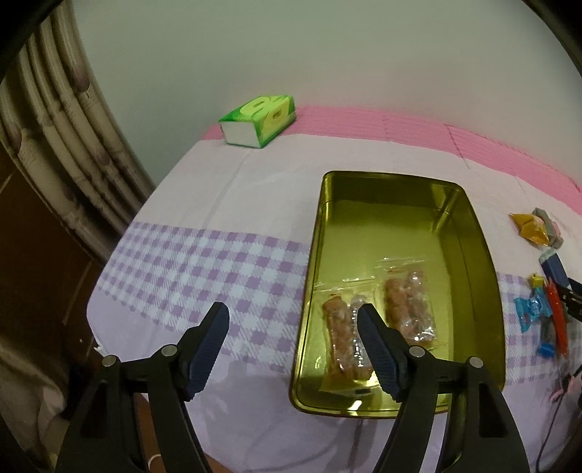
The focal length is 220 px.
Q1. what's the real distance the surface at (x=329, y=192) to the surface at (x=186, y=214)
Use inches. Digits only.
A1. 8.2

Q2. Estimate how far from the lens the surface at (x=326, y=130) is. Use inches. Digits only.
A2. 15.3

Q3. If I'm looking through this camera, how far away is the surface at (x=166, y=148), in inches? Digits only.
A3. 26.6

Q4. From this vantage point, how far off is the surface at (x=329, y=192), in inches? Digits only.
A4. 9.9

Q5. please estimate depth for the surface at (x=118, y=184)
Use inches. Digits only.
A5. 26.9

